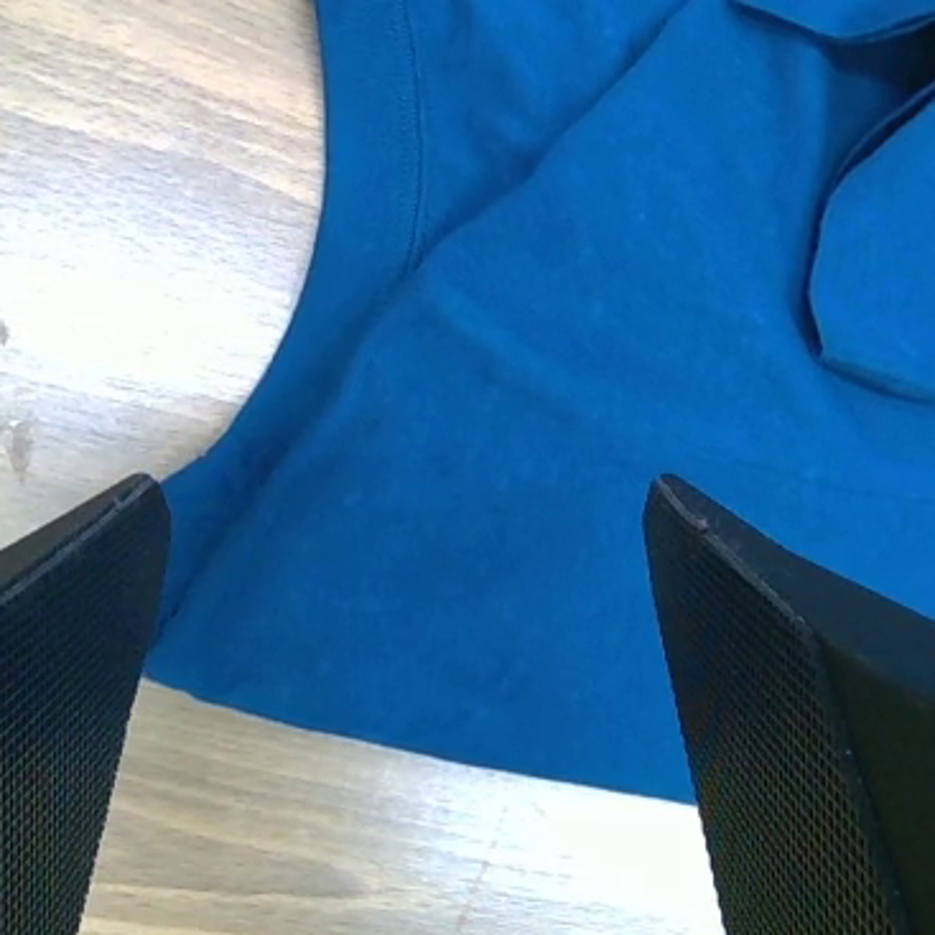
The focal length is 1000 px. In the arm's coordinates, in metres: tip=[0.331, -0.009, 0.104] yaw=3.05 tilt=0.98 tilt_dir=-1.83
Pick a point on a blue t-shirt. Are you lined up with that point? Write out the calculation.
Blue t-shirt: at (788, 100)
Going straight down, the gripper lands at: (327, 484)
Error right in the picture ≈ 0.118 m
Error up in the picture ≈ 0.099 m
Picture right, in the arm's axes = (cos(yaw), sin(yaw)) = (cos(3.05), sin(3.05)) = (-0.996, 0.091)
Picture up, in the arm's axes = (-sin(yaw), cos(yaw)) = (-0.091, -0.996)
Move = error right * picture right + error up * picture up = 0.118 * (-0.996, 0.091) + 0.099 * (-0.091, -0.996) = (-0.127, -0.088) m
Target = tip + move = (0.331, -0.009) + (-0.127, -0.088) = (0.204, -0.097) m
Distance to move = sqrt((-0.127)^2 + (-0.088)^2) = 0.155 m
Lined up (within 0.02 m)? 0.155 >= 0.02, so no
